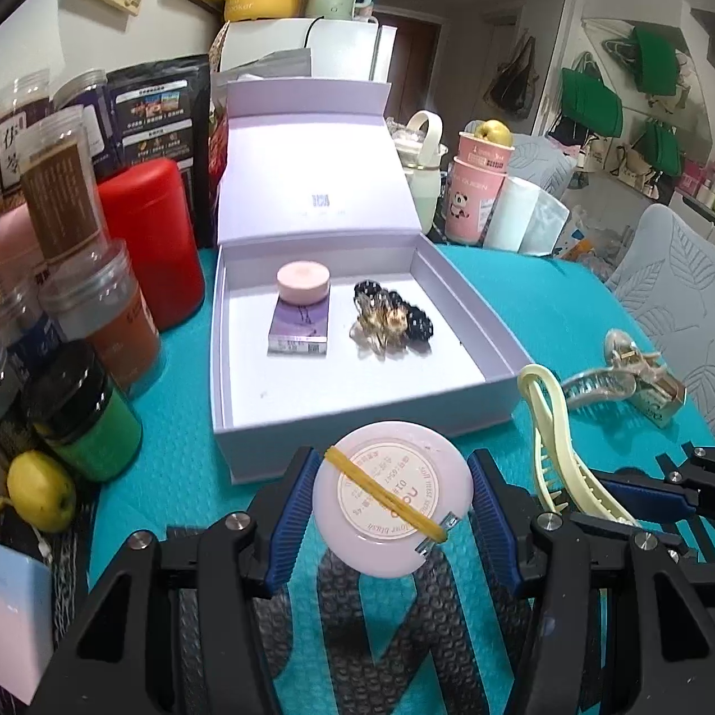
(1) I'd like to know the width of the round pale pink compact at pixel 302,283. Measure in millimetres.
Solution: 47
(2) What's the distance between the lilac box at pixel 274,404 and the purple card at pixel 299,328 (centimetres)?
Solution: 7.2
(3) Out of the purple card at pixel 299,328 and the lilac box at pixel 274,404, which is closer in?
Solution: lilac box
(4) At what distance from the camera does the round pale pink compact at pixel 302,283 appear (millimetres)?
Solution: 295
